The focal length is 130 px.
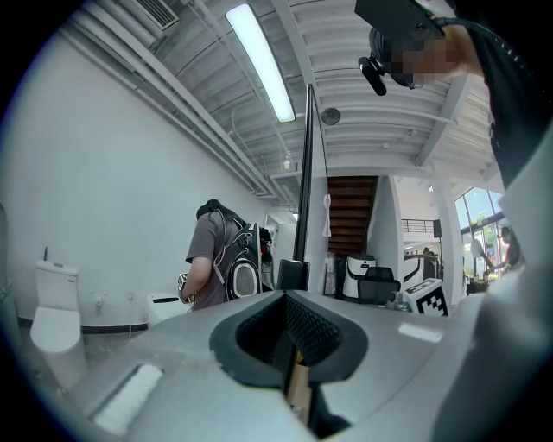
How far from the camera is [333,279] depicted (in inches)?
89.32

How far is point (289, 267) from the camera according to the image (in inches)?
6.12

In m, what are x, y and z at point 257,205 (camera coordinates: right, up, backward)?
(-0.579, 0.455, -3.325)

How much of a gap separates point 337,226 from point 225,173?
2.740 meters

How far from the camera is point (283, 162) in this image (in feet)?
7.659

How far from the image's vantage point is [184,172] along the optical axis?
1.592m

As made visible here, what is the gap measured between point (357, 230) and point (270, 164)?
8.238 feet

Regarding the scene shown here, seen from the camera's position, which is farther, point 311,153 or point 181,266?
point 181,266

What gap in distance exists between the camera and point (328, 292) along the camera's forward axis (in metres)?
2.234

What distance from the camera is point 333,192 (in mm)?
2496

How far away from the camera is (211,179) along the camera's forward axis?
6.693 ft

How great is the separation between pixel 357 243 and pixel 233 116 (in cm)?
365.7

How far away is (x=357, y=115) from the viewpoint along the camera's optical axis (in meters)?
1.224

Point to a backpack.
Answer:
[245,274]

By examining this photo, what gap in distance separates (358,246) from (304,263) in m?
3.570

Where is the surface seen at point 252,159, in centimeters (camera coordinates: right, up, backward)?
(-51.2, 123.6, -232.9)

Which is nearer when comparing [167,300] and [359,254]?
[167,300]

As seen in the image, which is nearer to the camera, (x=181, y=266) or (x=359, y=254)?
(x=181, y=266)
